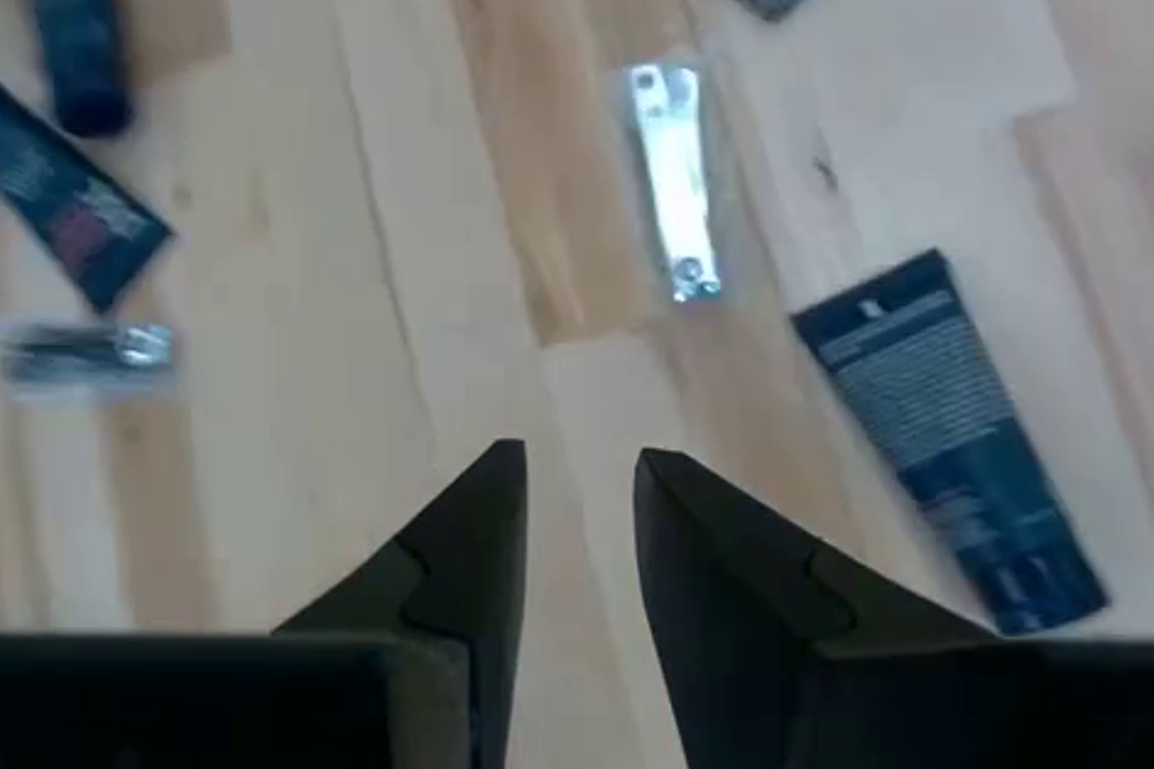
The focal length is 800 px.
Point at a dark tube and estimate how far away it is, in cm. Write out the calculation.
Pixel: (942, 446)
Endpoints: (903, 483), (1022, 426)
Size in the image = sqrt((1022 - 903)^2 + (483 - 426)^2) = 132 px
True size ≈ 3.3 cm
Distance from the camera = focal length * true size / size in the image = 800 * 3.3 / 132 = 20.0 cm
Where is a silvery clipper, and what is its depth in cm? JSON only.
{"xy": [672, 177], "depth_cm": 25.5}
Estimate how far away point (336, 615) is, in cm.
6.1
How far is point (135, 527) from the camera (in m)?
0.298
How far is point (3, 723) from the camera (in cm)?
3.6
